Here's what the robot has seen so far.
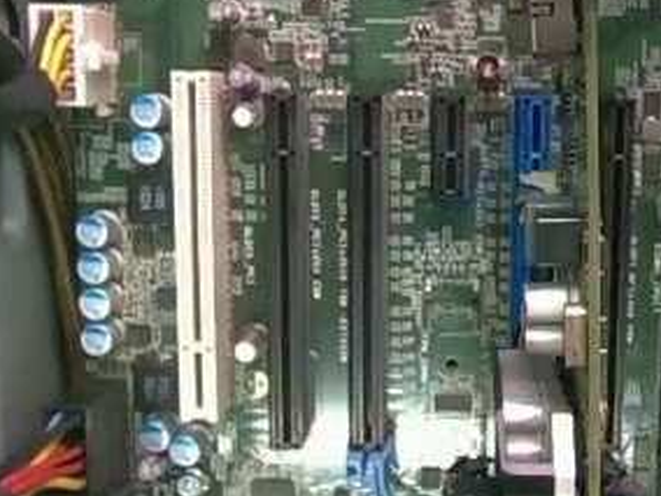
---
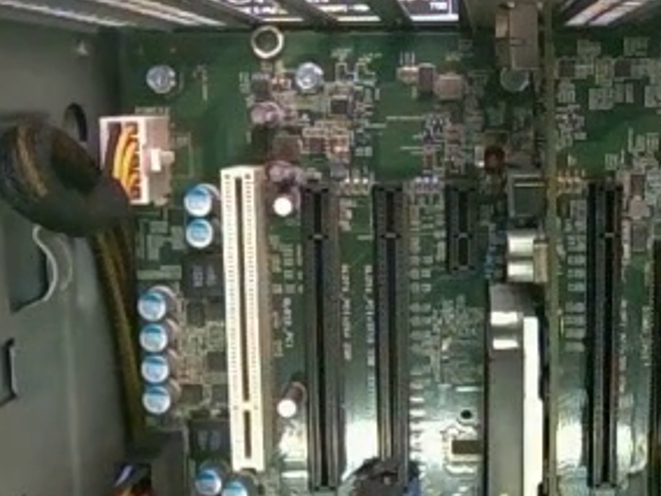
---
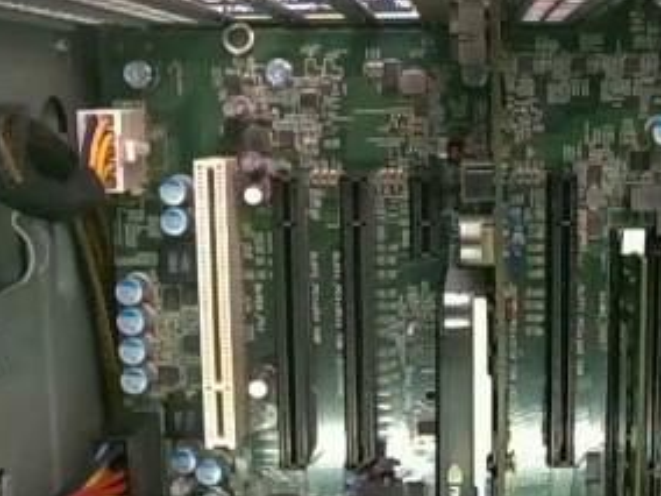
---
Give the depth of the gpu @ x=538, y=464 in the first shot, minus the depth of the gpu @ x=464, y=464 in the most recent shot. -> -8.3 centimeters
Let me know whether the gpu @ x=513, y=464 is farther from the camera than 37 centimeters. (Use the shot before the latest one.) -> no
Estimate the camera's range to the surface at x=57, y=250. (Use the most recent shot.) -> ~27.7 centimeters
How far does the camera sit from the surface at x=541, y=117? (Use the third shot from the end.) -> ~21.9 centimeters
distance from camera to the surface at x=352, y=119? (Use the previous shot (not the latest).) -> ~26.3 centimeters
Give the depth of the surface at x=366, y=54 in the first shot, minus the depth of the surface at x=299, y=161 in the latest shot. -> -5.1 centimeters
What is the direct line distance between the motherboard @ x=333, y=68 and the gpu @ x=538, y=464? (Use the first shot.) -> ~12.9 centimeters
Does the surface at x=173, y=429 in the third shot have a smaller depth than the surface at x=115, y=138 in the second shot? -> no
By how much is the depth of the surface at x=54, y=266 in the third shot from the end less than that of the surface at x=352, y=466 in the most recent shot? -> 4.5 centimeters
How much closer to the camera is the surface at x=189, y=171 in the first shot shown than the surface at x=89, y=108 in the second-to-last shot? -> 3.7 centimeters
